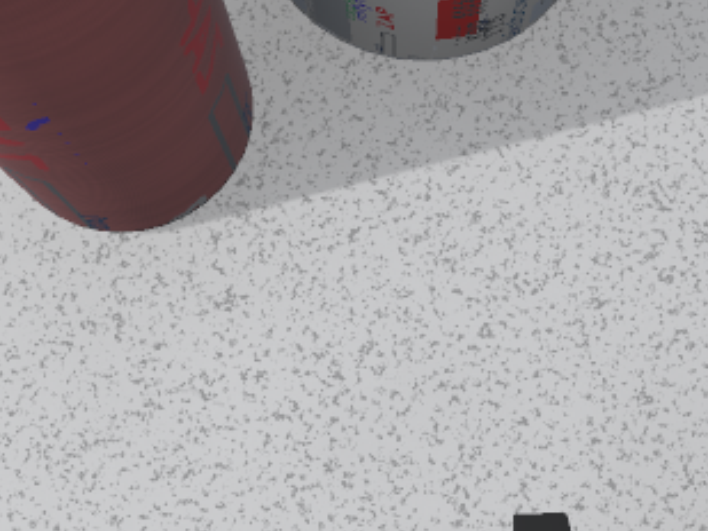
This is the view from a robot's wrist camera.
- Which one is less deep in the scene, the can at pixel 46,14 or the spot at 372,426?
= can at pixel 46,14
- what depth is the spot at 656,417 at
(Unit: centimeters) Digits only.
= 21.0
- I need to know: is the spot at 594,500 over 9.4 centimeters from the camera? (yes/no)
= Yes
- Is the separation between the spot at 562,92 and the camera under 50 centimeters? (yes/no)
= Yes
